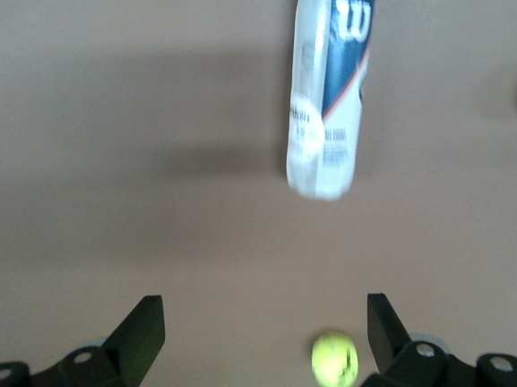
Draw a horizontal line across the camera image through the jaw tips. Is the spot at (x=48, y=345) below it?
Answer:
Yes.
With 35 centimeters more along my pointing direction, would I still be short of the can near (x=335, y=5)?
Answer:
no
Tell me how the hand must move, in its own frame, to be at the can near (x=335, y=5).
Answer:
Move the gripper 5.2 centimeters right, 18.6 centimeters up and 15.3 centimeters forward.
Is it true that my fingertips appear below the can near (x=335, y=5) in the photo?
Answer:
Yes.
